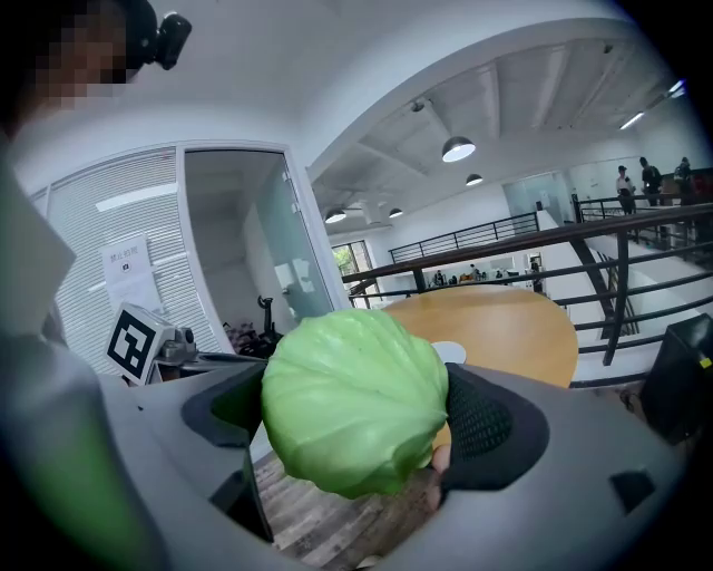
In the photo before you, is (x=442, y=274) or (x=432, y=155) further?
(x=442, y=274)

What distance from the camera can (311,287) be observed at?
1.705 m

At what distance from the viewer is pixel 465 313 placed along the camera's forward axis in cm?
66.6

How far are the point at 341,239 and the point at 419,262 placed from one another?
5690 mm

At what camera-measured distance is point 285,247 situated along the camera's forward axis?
182.4cm

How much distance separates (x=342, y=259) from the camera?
21.837 feet

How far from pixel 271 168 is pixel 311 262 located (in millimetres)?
1175

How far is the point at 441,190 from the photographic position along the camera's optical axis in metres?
5.657

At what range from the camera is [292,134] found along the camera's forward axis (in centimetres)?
141.6

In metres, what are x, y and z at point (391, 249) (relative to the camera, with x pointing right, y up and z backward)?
(1.789, 1.612, -8.243)

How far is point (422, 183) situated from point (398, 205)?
1.455 m

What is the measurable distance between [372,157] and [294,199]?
12.294 feet

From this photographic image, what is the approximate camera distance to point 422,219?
6691 mm

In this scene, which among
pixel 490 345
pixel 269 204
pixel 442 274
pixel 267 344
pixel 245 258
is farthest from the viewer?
pixel 442 274

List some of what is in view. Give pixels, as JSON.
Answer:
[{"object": "cabbage", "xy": [354, 400]}]

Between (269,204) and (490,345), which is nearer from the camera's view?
(490,345)

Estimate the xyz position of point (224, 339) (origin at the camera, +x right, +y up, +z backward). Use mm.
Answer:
(-845, -375, -889)

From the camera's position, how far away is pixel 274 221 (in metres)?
1.843
